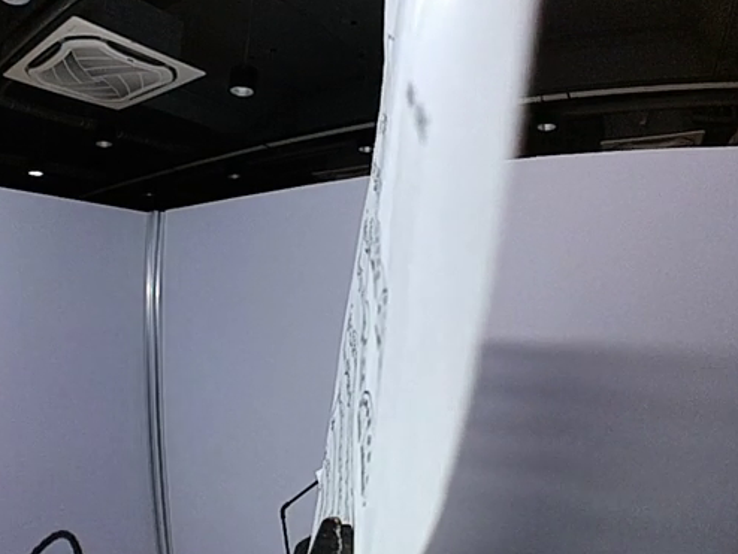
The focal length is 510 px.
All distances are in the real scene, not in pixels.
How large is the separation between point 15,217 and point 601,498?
111.1cm

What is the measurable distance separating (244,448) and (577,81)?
3197 mm

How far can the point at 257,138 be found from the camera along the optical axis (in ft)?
13.388

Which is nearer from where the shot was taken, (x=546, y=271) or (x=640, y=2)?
(x=546, y=271)

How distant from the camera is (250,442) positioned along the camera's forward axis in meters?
0.952

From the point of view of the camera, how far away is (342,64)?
337.8cm

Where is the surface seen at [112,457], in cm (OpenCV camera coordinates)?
(-56.3, 40.2, 98.0)

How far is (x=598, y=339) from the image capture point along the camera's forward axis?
2.167 ft

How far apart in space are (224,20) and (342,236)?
2538 millimetres

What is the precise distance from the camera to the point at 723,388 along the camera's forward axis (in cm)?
56.8

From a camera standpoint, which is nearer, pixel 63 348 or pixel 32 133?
pixel 63 348

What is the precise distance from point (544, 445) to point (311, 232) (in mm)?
530

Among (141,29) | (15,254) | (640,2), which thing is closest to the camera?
(15,254)

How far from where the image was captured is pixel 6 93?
279.7 cm

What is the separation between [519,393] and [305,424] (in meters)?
0.391

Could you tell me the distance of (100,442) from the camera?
3.134 feet

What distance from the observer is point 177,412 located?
106.0 centimetres

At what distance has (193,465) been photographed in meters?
1.031

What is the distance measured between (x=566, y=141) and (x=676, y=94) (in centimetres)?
99.1

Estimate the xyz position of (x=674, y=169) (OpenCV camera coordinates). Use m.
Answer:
(0.428, -0.149, 0.615)

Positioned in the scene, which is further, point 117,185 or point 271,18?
point 117,185

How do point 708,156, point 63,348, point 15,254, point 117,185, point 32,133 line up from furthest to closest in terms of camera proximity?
point 117,185 → point 32,133 → point 63,348 → point 15,254 → point 708,156

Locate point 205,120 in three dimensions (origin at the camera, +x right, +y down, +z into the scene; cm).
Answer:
(-131.5, -127.0, 384.4)
